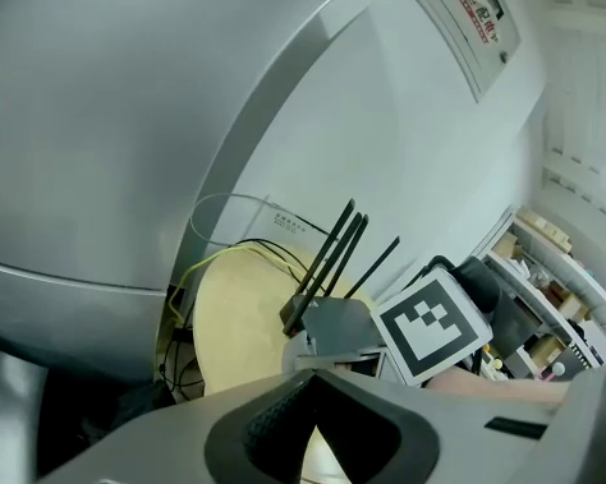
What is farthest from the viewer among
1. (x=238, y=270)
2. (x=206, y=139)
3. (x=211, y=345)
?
(x=238, y=270)

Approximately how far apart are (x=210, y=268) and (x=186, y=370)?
0.730m

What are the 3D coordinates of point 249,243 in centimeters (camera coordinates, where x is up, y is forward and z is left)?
(-0.2, 48.5, 13.4)

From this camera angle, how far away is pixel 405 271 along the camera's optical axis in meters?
0.967

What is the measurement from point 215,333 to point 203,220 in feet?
1.476

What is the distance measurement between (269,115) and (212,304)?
0.468m

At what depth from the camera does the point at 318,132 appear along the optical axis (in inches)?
19.98

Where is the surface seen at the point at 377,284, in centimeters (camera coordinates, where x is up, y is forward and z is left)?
(-21.7, 95.0, -39.4)

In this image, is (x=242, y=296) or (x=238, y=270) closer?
(x=242, y=296)

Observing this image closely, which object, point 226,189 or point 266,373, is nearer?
point 266,373

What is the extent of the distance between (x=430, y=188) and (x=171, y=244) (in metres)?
0.875

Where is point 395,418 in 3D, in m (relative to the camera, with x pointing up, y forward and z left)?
(-0.057, 0.043, -0.030)

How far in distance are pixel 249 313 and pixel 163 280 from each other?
0.470 ft

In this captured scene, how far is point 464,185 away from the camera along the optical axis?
2.461 ft

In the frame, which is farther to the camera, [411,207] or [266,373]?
[411,207]

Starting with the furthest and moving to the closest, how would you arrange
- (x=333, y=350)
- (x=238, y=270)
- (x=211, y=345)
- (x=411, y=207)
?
(x=411, y=207) > (x=238, y=270) > (x=333, y=350) > (x=211, y=345)

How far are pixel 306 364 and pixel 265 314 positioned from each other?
0.135 metres

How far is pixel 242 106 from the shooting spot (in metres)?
0.182

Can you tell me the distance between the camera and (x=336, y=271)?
0.379m

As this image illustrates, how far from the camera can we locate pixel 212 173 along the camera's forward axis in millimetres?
526

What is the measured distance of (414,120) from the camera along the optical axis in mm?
543

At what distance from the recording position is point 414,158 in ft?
2.031

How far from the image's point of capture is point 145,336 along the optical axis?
28.4cm
